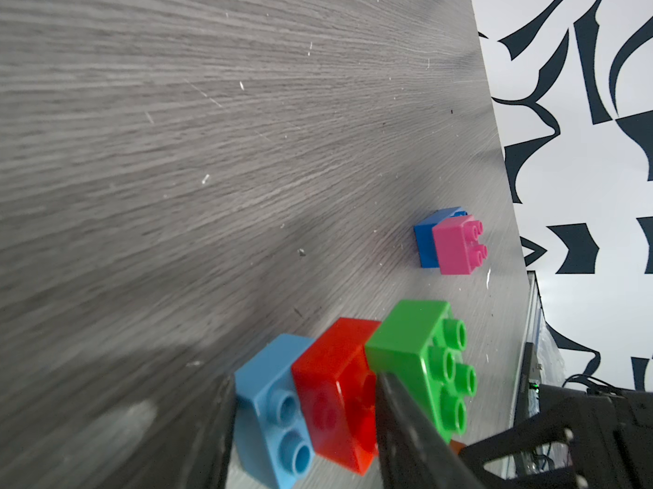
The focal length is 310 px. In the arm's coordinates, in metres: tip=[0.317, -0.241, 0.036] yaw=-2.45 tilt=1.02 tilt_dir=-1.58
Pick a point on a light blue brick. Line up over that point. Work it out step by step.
Light blue brick: at (273, 443)
Going straight down, the gripper lands at: (297, 394)
Offset right in the image ≈ -0.013 m
Offset up in the image ≈ -0.008 m
Image right, in the arm's axes = (cos(yaw), sin(yaw)) = (cos(-2.45), sin(-2.45)) = (-0.770, -0.638)
Image up, in the arm's axes = (-sin(yaw), cos(yaw)) = (0.638, -0.770)
Move = offset right × image right + offset up × image up = -0.013 × (-0.770, -0.638) + (-0.008) × (0.638, -0.770) = (0.005, 0.014) m
Goal = tip + move = (0.317, -0.241) + (0.005, 0.014) = (0.322, -0.227) m
Distance to move = √(0.005² + 0.014²) = 0.015 m
Already lined up (within 0.02 m)? 0.015 < 0.02, so yes
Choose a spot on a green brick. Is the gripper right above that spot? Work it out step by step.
Green brick: at (415, 347)
Going straight down, the gripper lands at: (297, 394)
Offset right in the image ≈ 0.012 m
Offset up in the image ≈ 0.015 m
Image right, in the arm's axes = (cos(yaw), sin(yaw)) = (cos(-2.45), sin(-2.45)) = (-0.770, -0.638)
Image up, in the arm's axes = (-sin(yaw), cos(yaw)) = (0.638, -0.770)
Move = offset right × image right + offset up × image up = 0.012 × (-0.770, -0.638) + 0.015 × (0.638, -0.770) = (0.000, -0.019) m
Goal = tip + move = (0.317, -0.241) + (0.000, -0.019) = (0.317, -0.260) m
Distance to move = √(0.000² + (-0.019)²) = 0.019 m
Lined up (within 0.02 m)? 0.019 < 0.02, so yes
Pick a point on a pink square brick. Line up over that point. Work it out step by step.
Pink square brick: at (462, 254)
Going straight down, the gripper lands at: (297, 394)
Offset right in the image ≈ 0.146 m
Offset up in the image ≈ 0.053 m
Image right, in the arm's axes = (cos(yaw), sin(yaw)) = (cos(-2.45), sin(-2.45)) = (-0.770, -0.638)
Image up, in the arm's axes = (-sin(yaw), cos(yaw)) = (0.638, -0.770)
Move = offset right × image right + offset up × image up = 0.146 × (-0.770, -0.638) + 0.053 × (0.638, -0.770) = (-0.079, -0.134) m
Goal = tip + move = (0.317, -0.241) + (-0.079, -0.134) = (0.238, -0.375) m
Distance to move = √((-0.079)² + (-0.134)²) = 0.156 m
Already lined up (within 0.02 m)? 0.156 ≥ 0.02, so no
